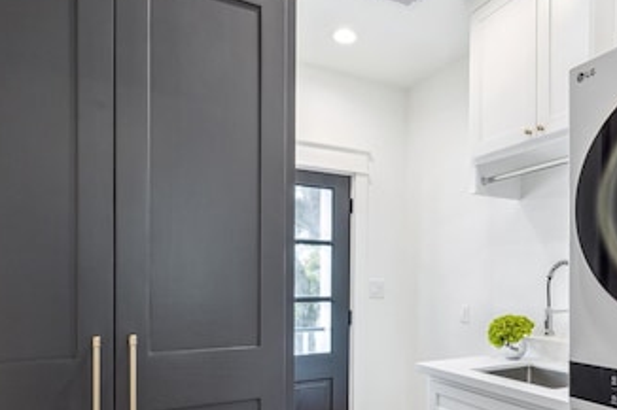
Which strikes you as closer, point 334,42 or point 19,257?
point 19,257

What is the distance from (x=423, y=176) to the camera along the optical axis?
3.66 m

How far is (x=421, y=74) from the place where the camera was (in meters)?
3.64

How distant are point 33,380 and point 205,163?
60cm

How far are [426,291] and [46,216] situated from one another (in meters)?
2.80

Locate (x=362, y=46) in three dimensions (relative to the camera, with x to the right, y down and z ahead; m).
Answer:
(0.36, -0.95, 3.29)

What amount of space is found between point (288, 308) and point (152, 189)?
439 millimetres

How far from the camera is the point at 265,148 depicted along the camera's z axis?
4.53 ft

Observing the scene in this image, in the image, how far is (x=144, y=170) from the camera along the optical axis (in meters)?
1.26

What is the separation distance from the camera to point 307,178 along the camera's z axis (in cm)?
352

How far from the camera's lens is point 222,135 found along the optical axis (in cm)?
134

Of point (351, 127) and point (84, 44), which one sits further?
point (351, 127)

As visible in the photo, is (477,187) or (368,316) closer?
(477,187)

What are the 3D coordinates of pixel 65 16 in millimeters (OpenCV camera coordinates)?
(-501, -387, 1256)

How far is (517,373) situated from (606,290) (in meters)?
1.43

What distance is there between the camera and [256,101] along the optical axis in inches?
54.9

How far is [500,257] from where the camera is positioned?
9.31ft

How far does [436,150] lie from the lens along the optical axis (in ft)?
11.5

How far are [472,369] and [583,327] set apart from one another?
1.16 metres

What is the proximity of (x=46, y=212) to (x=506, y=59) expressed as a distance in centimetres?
204

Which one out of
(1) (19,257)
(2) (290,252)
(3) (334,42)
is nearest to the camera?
(1) (19,257)

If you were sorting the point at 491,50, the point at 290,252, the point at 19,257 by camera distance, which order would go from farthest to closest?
the point at 491,50 > the point at 290,252 > the point at 19,257

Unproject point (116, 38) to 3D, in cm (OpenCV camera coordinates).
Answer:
(-41, -35, 128)
